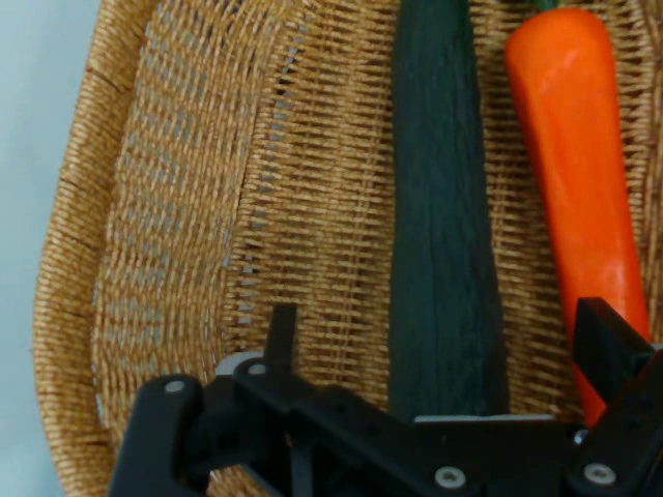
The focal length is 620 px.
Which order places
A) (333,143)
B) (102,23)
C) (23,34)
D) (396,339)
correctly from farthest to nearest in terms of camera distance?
(23,34) > (333,143) > (102,23) > (396,339)

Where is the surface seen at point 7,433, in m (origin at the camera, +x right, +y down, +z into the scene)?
(-0.172, 0.099, 0.336)

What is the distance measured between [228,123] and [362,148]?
66mm

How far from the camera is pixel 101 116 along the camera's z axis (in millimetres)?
257

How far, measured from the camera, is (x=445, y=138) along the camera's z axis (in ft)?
0.78

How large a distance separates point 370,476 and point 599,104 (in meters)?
0.18

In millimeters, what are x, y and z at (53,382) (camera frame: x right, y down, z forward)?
(-103, 50, 234)

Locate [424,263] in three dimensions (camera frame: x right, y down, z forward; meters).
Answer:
(0.033, 0.006, 0.222)

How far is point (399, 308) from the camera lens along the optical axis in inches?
8.75

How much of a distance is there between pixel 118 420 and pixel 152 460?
6.26 inches

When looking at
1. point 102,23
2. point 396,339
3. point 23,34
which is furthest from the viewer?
point 23,34

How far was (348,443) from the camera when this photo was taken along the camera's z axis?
106 mm

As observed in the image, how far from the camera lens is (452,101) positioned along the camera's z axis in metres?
0.24

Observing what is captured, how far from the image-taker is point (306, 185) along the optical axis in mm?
293

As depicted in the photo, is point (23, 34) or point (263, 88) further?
point (23, 34)

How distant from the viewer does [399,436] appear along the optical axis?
0.346 ft

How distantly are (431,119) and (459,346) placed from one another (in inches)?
3.52

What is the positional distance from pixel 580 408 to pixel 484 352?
0.06m

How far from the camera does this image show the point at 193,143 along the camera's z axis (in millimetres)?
296

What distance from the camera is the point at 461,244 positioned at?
0.730ft

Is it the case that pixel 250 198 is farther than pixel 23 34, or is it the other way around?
pixel 23 34

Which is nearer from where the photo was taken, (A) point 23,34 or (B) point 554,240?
(B) point 554,240

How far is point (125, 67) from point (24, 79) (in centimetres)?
14.5
